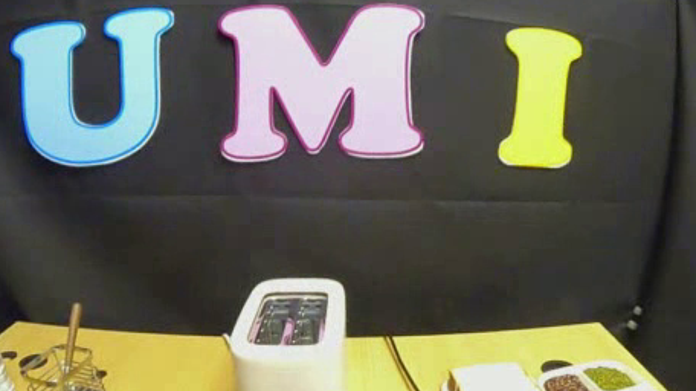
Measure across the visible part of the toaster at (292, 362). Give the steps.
Physical size ≈ 12.3 cm
Edges: (234, 364), (346, 362)
Apparent size = √((346 - 234)² + (364 - 362)²) = 112 px
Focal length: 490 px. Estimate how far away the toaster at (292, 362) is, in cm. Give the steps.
Distance = focal length × physical size / apparent size = 490 × 12.3 / 112 = 53.8 cm
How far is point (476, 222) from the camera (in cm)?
97.9
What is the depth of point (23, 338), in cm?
77.1
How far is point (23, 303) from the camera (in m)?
0.842
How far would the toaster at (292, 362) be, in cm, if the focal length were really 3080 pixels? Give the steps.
Distance = focal length × physical size / apparent size = 3080 × 12.3 / 112 = 338.2 cm
